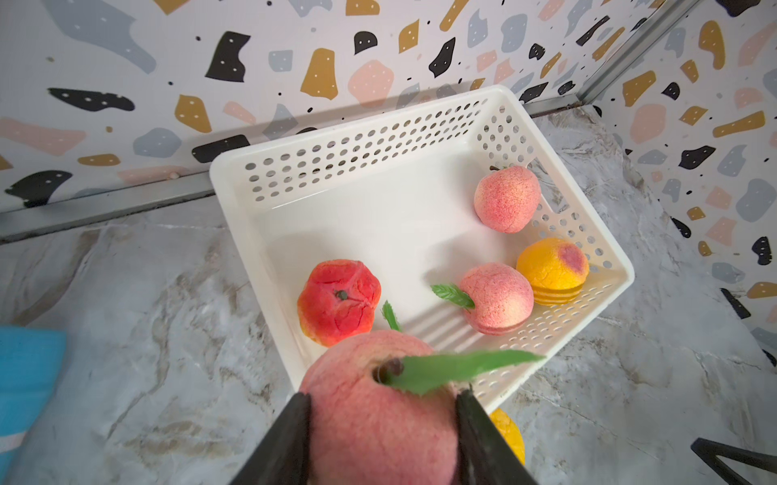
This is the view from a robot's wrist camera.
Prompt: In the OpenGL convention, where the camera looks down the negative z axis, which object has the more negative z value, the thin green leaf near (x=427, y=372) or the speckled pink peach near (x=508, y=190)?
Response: the speckled pink peach

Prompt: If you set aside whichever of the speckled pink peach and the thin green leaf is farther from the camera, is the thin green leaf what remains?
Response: yes

